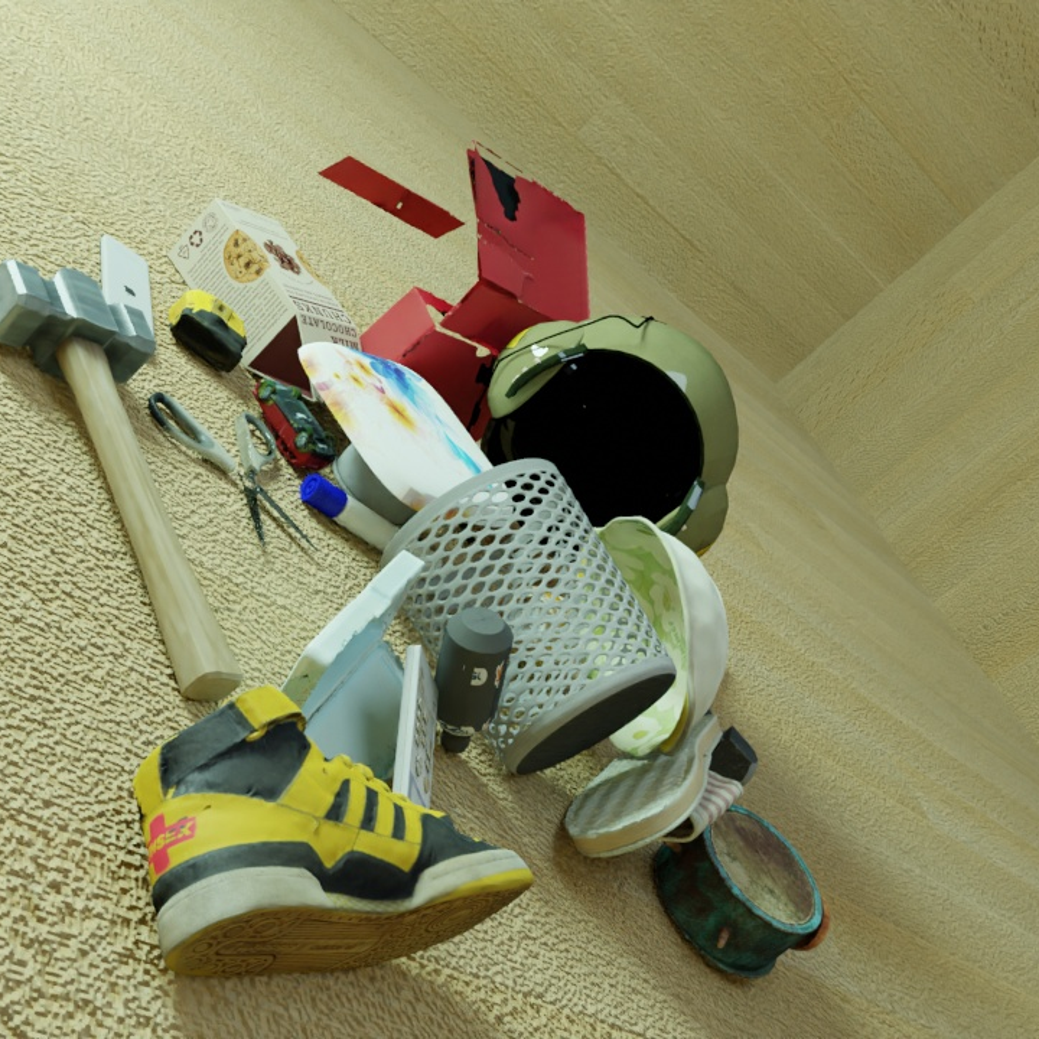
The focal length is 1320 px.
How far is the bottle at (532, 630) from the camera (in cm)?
111.2
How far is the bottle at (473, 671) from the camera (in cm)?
89.0
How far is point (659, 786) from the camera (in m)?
0.98
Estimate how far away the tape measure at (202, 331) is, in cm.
108.2
